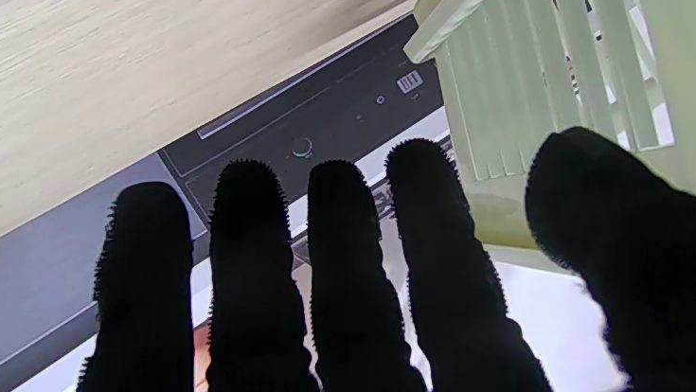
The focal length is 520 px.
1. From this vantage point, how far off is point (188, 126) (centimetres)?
45.9 centimetres.
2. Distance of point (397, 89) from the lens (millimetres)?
543 millimetres.
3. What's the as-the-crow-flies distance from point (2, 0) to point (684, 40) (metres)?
0.223 metres.
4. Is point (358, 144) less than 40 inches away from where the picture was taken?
Yes.
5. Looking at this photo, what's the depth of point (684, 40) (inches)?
6.6 inches.
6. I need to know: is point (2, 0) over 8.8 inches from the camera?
No.
